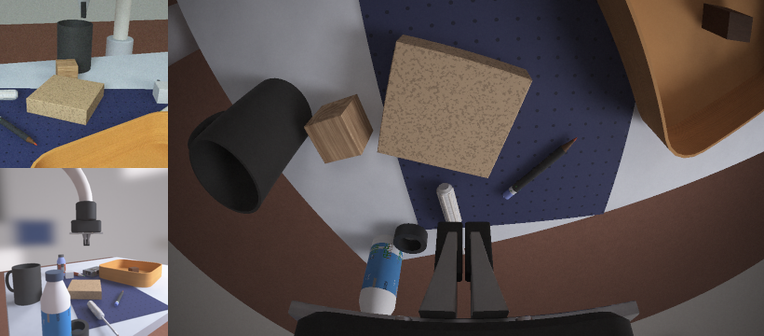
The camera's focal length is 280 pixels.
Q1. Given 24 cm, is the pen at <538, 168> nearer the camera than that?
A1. no

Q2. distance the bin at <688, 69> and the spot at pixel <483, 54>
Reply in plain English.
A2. The spot at pixel <483, 54> lies at a distance from the bin at <688, 69> of about 23.1 cm.

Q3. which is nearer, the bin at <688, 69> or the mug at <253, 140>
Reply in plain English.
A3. Of the two, the bin at <688, 69> and the mug at <253, 140>, the one nearest the camera is the mug.

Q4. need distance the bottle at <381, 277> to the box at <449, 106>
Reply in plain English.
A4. The vector from the bottle at <381, 277> to the box at <449, 106> has a length of 24.5 cm.

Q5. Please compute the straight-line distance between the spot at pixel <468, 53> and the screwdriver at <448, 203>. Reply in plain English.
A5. Straight-line distance, the spot at pixel <468, 53> to the screwdriver at <448, 203>: 17.3 cm.

